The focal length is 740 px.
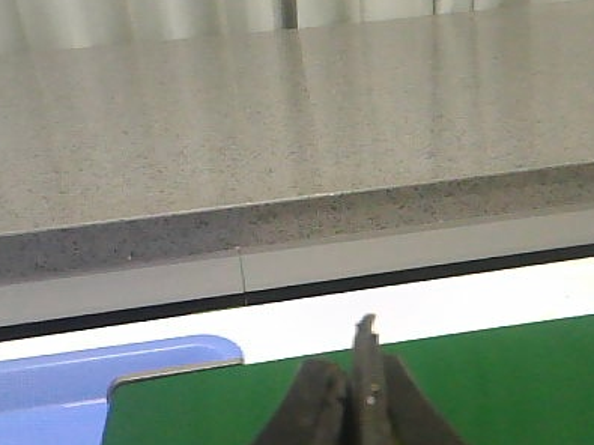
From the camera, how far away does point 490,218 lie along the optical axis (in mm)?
615

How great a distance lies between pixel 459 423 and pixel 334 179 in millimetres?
285

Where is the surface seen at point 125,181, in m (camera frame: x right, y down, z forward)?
(-0.149, -0.036, 0.657)

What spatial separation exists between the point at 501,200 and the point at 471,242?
0.150 ft

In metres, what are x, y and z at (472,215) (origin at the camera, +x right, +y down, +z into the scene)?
(0.148, -0.006, 0.613)

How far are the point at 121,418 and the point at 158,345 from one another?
12.7cm

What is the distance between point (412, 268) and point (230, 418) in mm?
276

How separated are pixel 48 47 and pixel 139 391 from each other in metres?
0.887

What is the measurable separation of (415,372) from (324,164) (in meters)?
0.272

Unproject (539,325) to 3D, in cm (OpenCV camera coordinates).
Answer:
(15.1, 6.4, 44.9)

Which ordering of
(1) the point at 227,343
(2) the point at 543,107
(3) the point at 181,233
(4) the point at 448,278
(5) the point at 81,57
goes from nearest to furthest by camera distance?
(1) the point at 227,343 < (3) the point at 181,233 < (4) the point at 448,278 < (2) the point at 543,107 < (5) the point at 81,57

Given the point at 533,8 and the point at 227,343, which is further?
the point at 533,8

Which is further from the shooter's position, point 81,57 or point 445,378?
point 81,57

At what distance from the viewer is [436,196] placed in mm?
602

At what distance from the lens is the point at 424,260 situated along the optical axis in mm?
632

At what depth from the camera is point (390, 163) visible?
646 millimetres

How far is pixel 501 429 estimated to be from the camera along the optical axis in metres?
0.374

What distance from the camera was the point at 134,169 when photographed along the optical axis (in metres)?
0.686

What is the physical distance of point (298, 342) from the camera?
0.578 meters

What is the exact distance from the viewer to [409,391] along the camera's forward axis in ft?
0.326

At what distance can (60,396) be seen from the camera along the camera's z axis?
535 mm

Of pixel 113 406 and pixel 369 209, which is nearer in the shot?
pixel 113 406

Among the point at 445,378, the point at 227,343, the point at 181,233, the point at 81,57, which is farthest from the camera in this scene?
the point at 81,57
